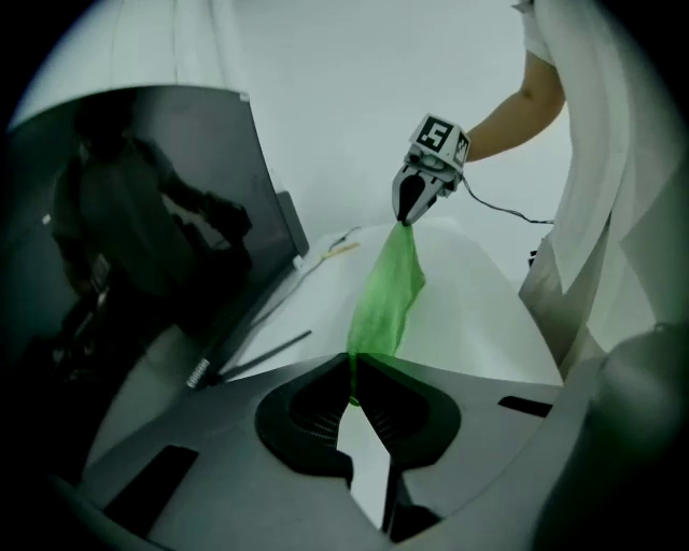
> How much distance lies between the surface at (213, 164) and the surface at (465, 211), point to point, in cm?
84.3 cm.
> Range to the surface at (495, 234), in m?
0.616 m.
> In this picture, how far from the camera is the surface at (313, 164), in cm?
62.2 cm.
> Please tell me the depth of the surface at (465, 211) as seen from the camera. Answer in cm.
60.4 cm.
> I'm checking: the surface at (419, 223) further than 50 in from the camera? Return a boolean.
False
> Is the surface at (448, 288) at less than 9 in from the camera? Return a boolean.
False
